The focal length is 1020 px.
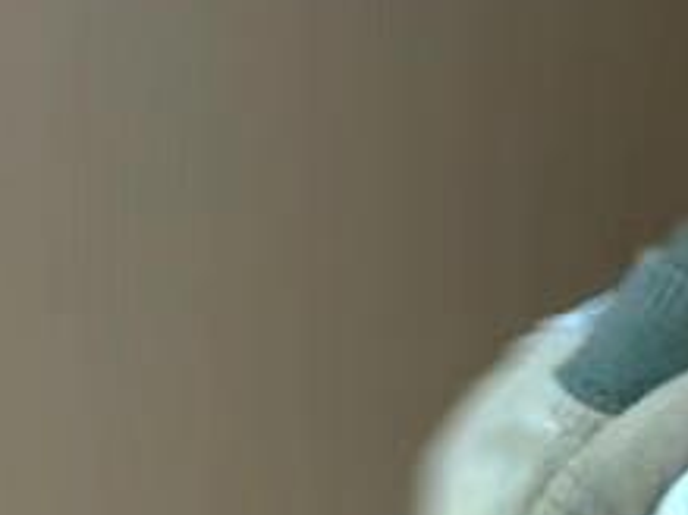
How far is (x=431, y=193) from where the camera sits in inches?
11.24

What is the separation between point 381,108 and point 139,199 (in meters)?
0.069

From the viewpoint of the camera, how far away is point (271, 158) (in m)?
0.272

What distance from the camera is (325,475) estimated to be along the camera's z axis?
313 mm

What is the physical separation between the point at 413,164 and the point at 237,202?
0.049 meters

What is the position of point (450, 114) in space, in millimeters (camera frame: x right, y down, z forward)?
(28, -38, 278)

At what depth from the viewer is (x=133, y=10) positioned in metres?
0.250

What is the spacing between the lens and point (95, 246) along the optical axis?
0.890 feet

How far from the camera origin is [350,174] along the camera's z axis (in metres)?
0.278

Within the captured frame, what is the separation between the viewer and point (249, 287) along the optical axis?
285 millimetres

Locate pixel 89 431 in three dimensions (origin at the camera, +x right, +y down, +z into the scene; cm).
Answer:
(-7.5, 5.1, 29.2)

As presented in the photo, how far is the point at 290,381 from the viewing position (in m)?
0.299

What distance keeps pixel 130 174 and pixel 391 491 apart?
0.130 meters

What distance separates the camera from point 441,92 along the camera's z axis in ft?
0.905

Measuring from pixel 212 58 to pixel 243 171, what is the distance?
31 millimetres

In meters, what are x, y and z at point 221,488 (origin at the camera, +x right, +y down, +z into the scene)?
(-0.038, 0.070, 0.308)

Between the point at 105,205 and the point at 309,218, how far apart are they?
0.056 m
